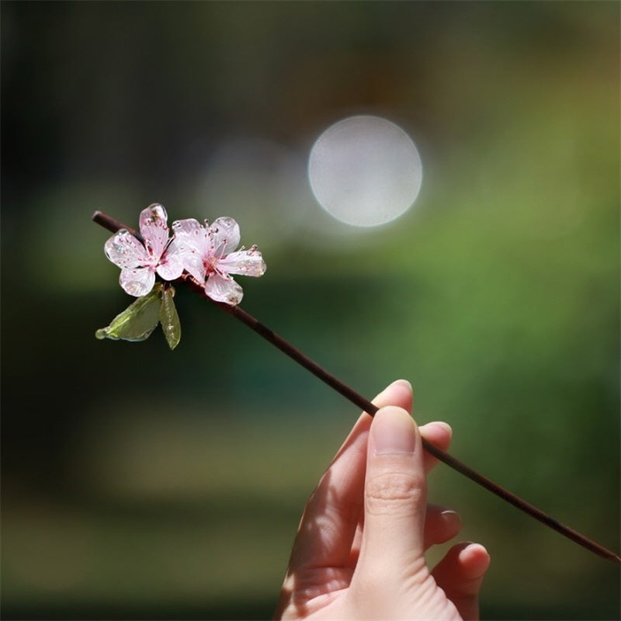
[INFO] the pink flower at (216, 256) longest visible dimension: 3.2 centimetres
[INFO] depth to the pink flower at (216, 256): 40.7 centimetres
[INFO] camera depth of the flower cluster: 40.0 centimetres
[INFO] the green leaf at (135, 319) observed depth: 40.0 centimetres
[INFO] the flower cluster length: 5.3 centimetres
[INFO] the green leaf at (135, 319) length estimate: 2.6 centimetres
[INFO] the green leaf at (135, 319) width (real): 1.2 centimetres
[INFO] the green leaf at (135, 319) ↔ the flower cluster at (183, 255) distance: 2.6 centimetres
